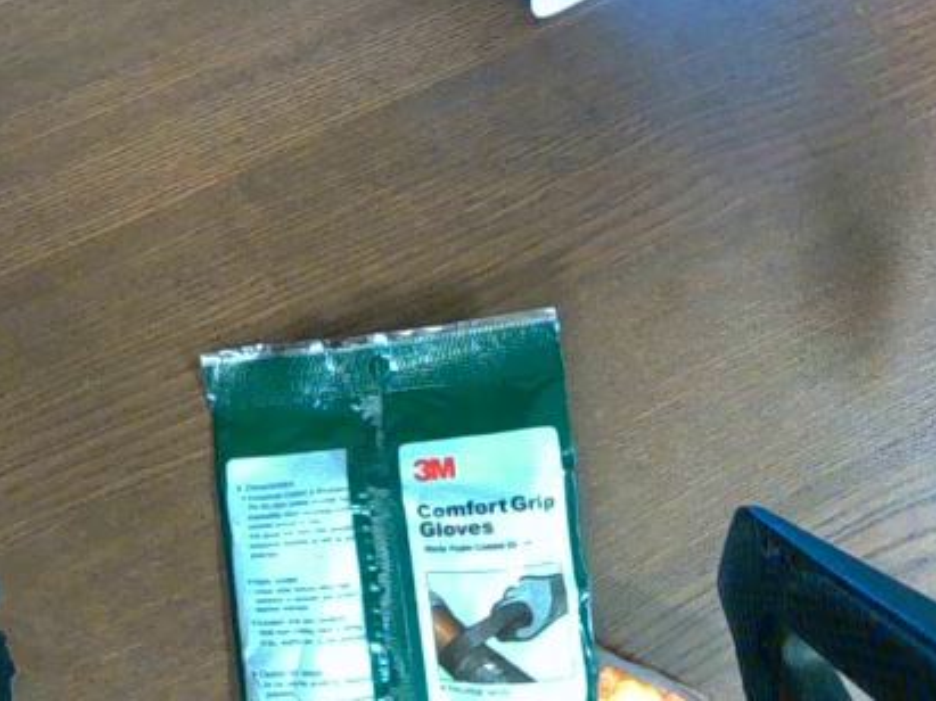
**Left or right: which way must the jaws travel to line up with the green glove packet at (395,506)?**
Right

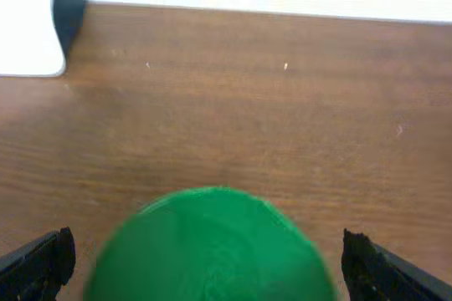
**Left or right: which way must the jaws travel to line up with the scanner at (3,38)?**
Left

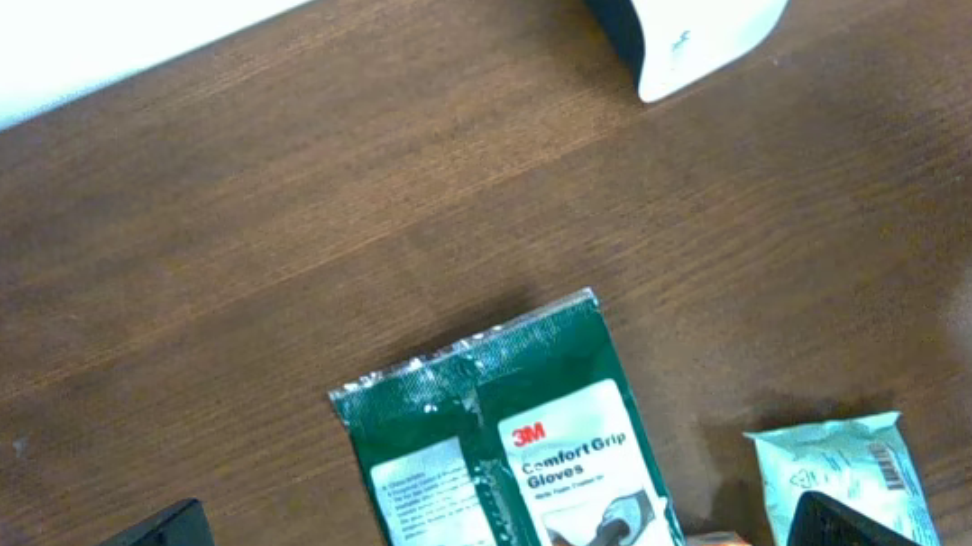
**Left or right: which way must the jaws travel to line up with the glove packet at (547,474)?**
Right

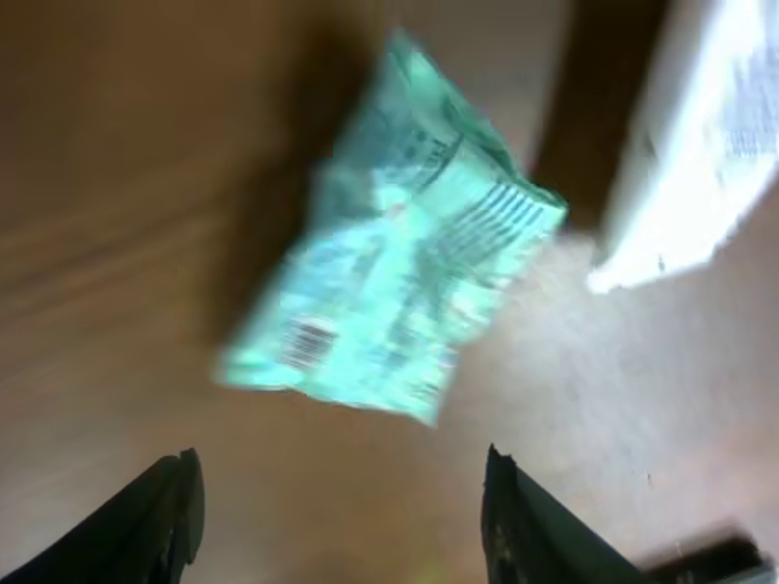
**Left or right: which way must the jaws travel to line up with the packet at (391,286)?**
Right

